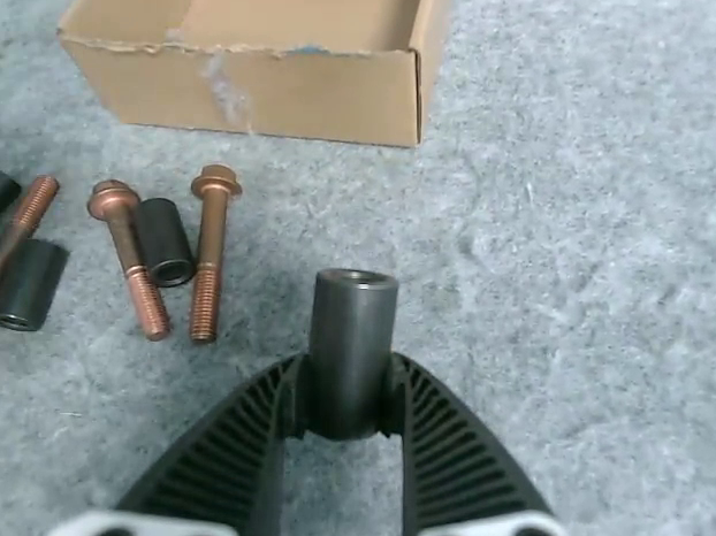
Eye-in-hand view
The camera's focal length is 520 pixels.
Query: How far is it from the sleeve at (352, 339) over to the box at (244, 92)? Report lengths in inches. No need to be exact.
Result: ~5 in
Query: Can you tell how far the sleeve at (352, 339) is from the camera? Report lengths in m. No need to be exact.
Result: ~0.12 m
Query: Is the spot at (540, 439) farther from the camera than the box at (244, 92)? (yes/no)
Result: no
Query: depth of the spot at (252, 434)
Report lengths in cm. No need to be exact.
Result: ~10 cm
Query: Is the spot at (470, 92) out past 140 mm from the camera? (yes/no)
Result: yes
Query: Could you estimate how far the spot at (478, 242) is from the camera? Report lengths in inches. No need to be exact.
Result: ~8 in
